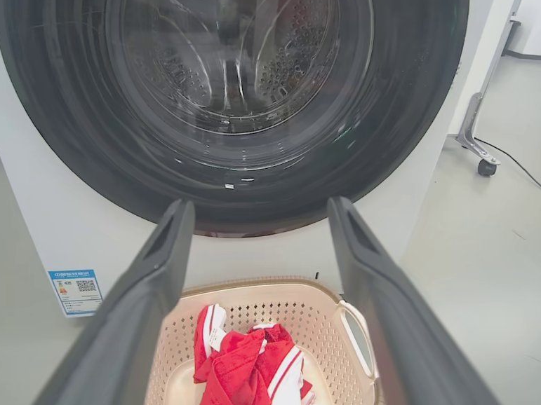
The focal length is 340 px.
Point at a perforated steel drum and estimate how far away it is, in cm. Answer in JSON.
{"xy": [297, 43], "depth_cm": 40.5}
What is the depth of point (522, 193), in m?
1.01
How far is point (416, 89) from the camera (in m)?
0.38
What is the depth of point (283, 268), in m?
0.55
